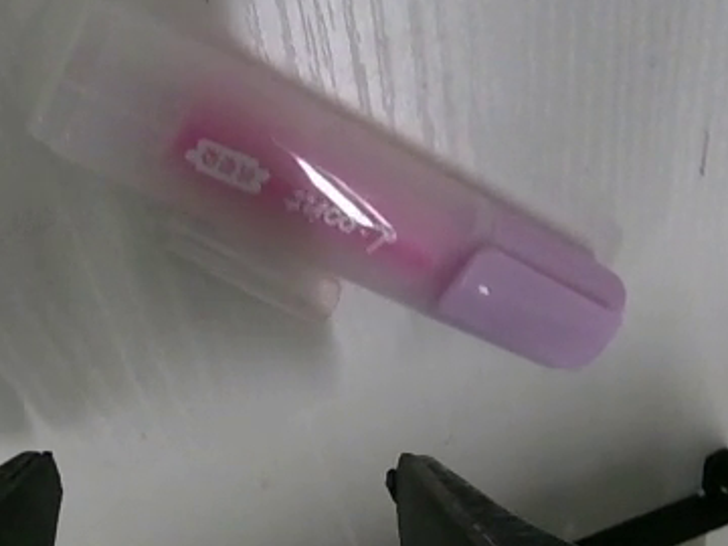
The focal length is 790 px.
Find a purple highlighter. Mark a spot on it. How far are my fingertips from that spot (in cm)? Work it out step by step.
Where the fingertips would meet: at (225, 466), depth ≈ 14.9 cm
Purple highlighter: at (158, 110), depth ≈ 11.4 cm
Forward = object depth - fingertip depth = 11.4 - 14.9 = -3.5 cm
Right of the fingertips ≈ -0.8 cm
Down from the fingertips ≈ -5.5 cm
Distance = √(forward² + right² + down²) = √((-3.5)² + (-0.8)² + (-5.5)²) = 6.6 cm
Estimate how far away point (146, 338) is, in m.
0.15
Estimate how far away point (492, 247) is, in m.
0.14
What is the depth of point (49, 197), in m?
0.13
